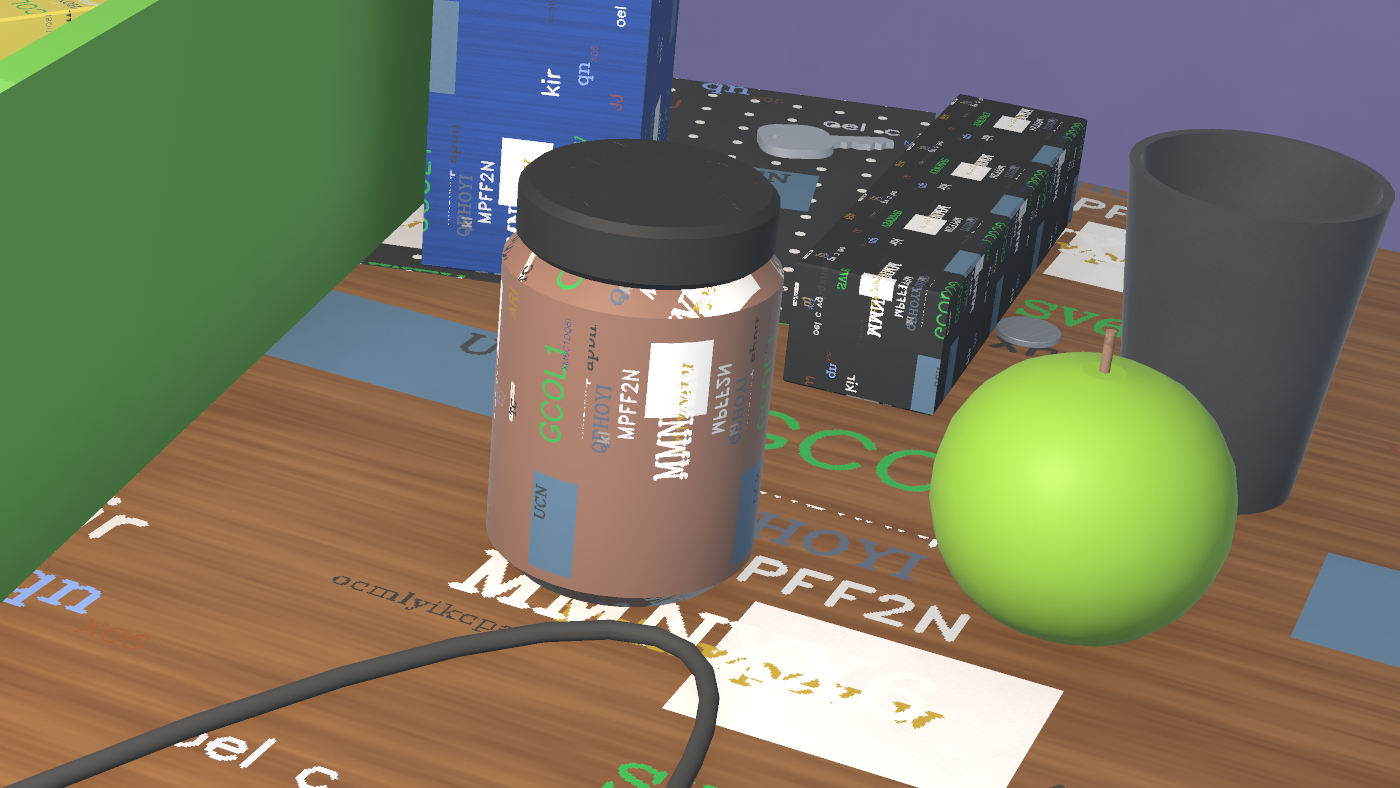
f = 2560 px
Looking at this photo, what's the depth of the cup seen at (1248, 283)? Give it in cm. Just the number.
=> 64.3
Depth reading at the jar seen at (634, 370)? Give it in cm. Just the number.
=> 57.4
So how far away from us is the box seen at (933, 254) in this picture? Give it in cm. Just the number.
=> 72.9
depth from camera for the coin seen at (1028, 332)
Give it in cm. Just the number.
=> 77.3
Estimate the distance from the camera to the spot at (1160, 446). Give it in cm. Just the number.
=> 57.6
